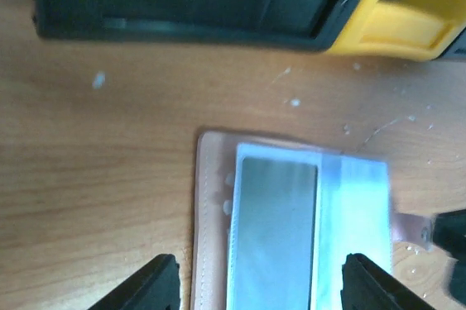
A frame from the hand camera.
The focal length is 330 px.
Are the fingertips left or right of the card holder located at (218, 151) from this viewpoint?
Right
How should the grey card located at (275, 197) be displaced, using the camera's left/right, up/down and forward/back directions, so that it sits where the card holder located at (218, 151) is?
Left by 1.1 inches, up by 0.9 inches, back by 0.4 inches
